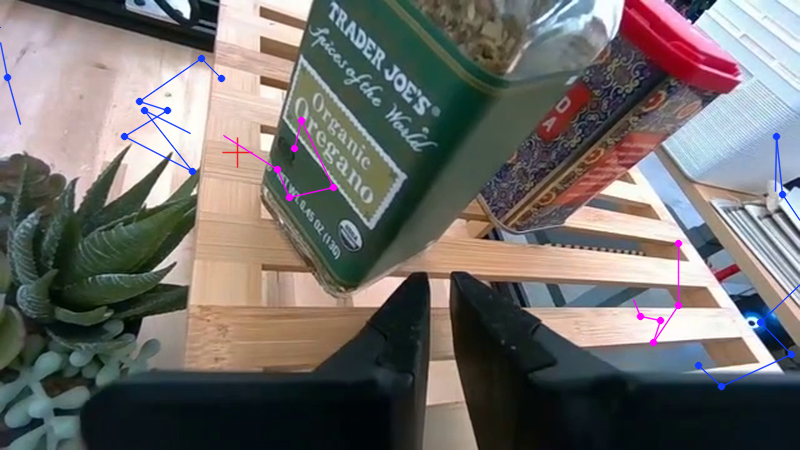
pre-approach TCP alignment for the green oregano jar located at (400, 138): 1.0 centimeters left, then 4.5 centimeters up
